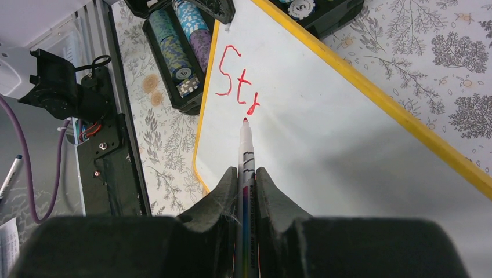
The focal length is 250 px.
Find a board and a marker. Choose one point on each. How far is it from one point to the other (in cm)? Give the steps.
Board: pixel (351, 156), depth ~ 15.9 cm
Marker: pixel (246, 245), depth ~ 10.2 cm
Gap in the image plane ~ 7.4 cm
Depth gap = 15.9 - 10.2 = 5.7 cm
Distance = sqrt(gap in the image plane**2 + depth gap**2) = sqrt(7.4**2 + 5.7**2) = 9.3 cm
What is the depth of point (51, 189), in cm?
51.2
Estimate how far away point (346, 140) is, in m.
0.158
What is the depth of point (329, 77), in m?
0.150
